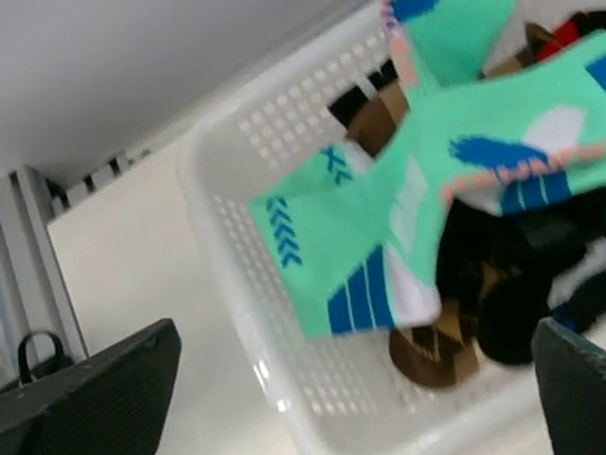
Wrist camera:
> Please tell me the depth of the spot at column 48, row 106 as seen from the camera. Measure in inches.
22.7 in.
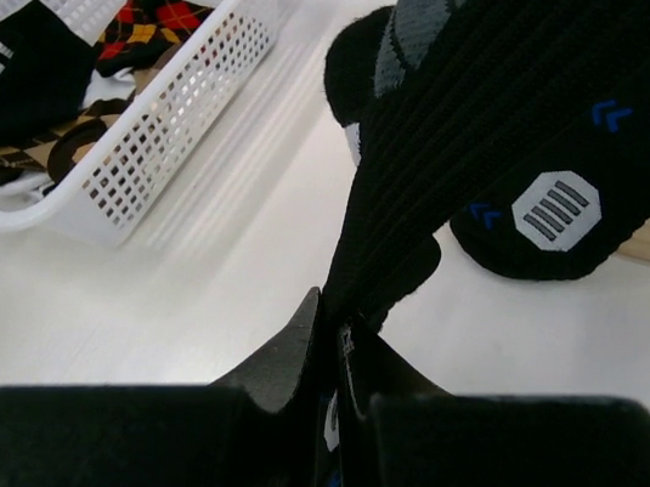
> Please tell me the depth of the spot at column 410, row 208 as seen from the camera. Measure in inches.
3.7 in.
